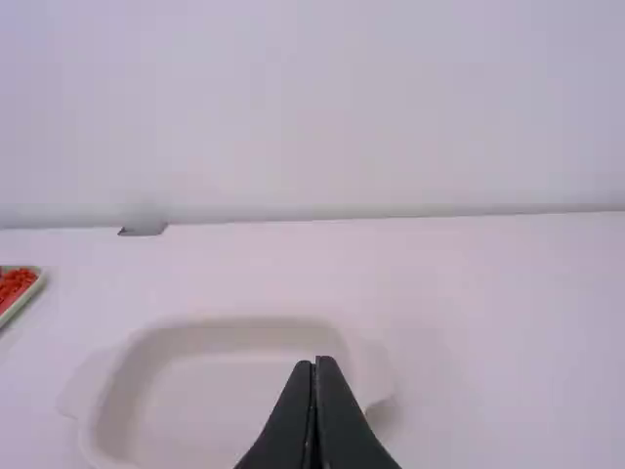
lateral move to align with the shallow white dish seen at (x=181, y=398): 110 mm to the left.
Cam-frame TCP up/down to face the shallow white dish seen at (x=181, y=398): Down.
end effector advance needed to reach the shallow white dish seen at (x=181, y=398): 153 mm.
